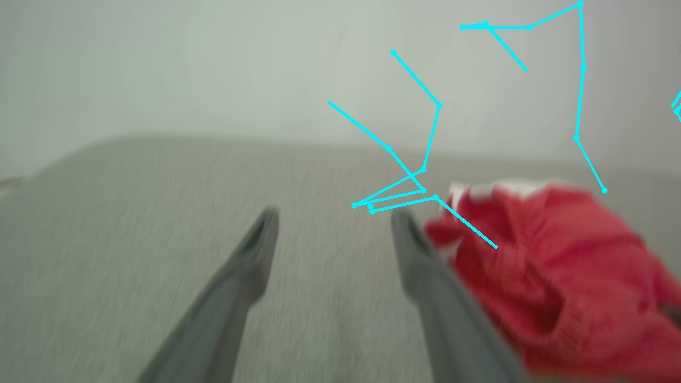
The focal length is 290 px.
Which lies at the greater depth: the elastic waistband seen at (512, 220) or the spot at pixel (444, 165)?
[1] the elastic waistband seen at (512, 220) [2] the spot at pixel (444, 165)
[2]

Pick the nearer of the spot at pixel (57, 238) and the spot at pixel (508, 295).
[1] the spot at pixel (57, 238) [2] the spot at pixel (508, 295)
[2]

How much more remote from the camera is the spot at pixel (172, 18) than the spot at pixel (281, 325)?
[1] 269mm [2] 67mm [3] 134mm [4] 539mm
[1]

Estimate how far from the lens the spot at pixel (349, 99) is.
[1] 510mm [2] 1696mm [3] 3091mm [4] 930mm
[1]

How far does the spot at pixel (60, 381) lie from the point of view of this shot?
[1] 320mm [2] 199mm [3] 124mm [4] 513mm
[3]

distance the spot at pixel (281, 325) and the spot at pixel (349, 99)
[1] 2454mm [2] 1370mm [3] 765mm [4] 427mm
[4]

